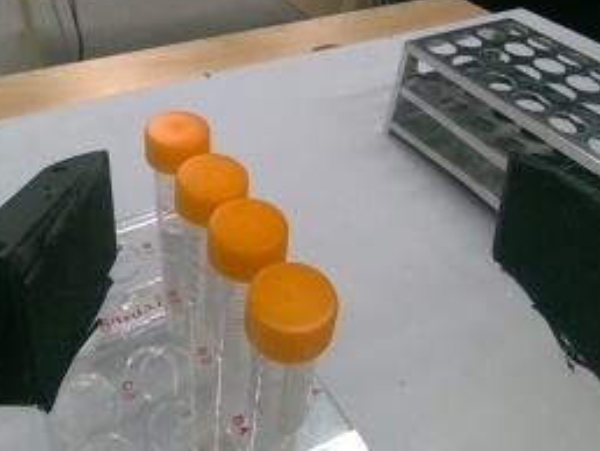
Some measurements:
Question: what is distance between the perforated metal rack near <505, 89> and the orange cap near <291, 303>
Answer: 24.0 centimetres.

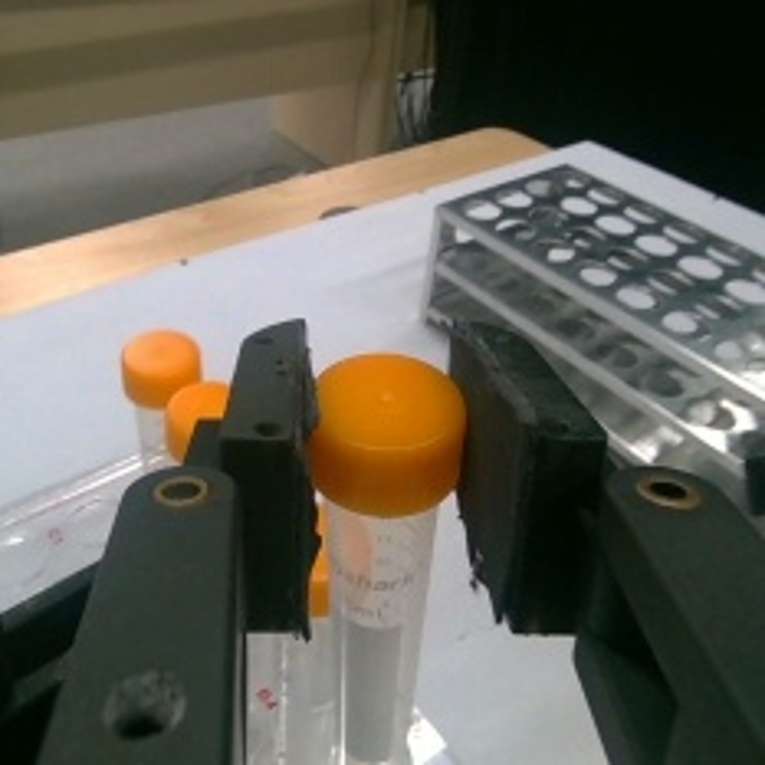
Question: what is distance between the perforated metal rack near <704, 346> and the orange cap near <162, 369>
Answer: 21.5 centimetres.

